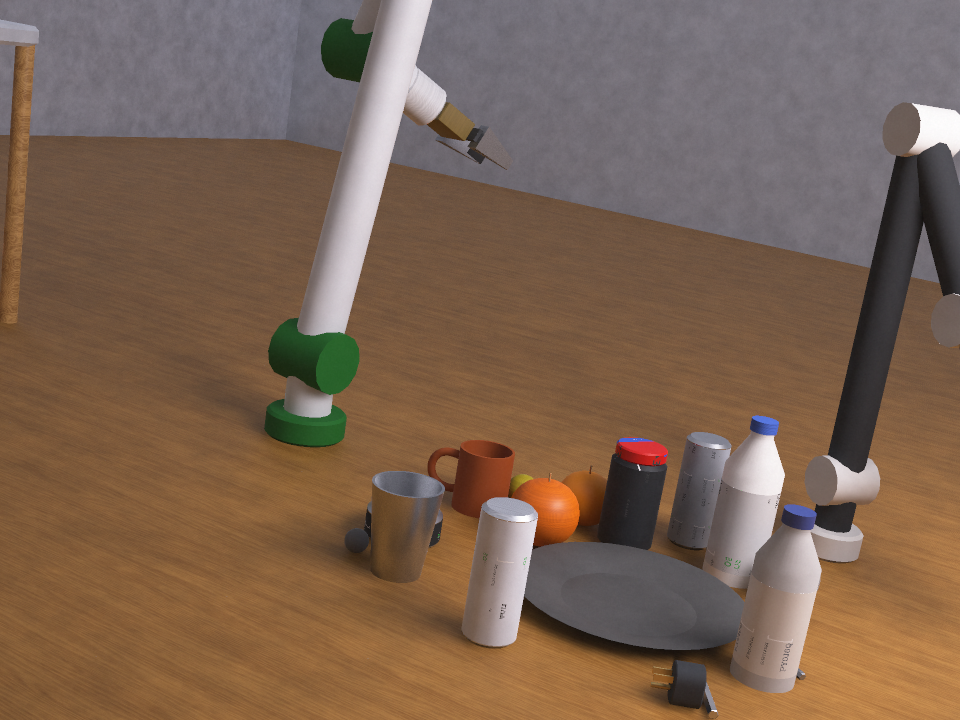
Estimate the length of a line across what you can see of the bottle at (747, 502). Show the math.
Real size ≈ 19.4 cm
Opposite edges: (729, 585), (766, 417)
Apparent size = sqrt((766 - 729)^2 + (585 - 417)^2) = 172 px
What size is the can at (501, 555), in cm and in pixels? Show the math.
Real size ≈ 14.1 cm
Opposite edges: (487, 647), (511, 498)
Apparent size = sqrt((511 - 487)^2 + (647 - 498)^2) = 151 px
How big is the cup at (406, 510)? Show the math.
Real size ≈ 11.5 cm
Opposite edges: (405, 582), (408, 472)
Apparent size = sqrt((408 - 405)^2 + (582 - 472)^2) = 110 px
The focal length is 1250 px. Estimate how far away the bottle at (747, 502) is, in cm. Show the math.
Distance from the camera = focal length * real size / apparent size = 1250 * 19.4 / 172 = 141.0 cm
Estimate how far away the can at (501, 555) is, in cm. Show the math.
Distance from the camera = focal length * real size / apparent size = 1250 * 14.1 / 151 = 116.7 cm
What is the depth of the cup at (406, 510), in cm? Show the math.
Distance from the camera = focal length * real size / apparent size = 1250 * 11.5 / 110 = 130.7 cm
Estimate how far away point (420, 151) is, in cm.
511.0
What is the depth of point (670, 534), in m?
1.503
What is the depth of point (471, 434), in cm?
179.6
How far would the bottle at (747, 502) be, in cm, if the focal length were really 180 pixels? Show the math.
Distance from the camera = focal length * real size / apparent size = 180 * 19.4 / 172 = 20.3 cm
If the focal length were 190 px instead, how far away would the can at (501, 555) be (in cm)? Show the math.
Distance from the camera = focal length * real size / apparent size = 190 * 14.1 / 151 = 17.7 cm
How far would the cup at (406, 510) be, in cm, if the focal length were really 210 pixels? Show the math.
Distance from the camera = focal length * real size / apparent size = 210 * 11.5 / 110 = 22.0 cm
